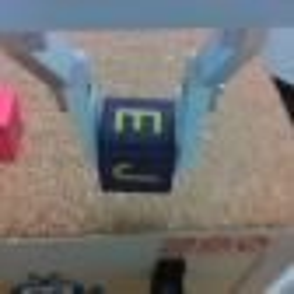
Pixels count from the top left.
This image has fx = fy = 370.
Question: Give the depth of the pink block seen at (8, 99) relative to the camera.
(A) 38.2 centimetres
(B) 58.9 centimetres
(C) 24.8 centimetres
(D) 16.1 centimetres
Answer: C

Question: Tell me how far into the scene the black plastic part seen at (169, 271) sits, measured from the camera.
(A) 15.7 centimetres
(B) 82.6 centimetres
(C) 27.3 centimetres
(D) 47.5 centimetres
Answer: C

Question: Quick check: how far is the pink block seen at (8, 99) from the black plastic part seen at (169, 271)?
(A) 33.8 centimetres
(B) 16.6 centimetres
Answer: B

